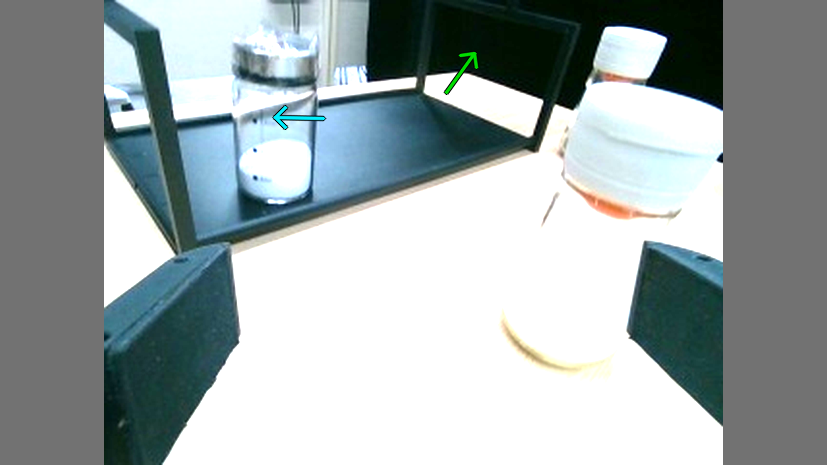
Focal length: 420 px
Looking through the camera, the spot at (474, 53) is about 107.8 cm away.
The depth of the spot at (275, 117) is 29.0 cm.
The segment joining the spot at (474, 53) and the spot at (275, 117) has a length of 90.7 cm.
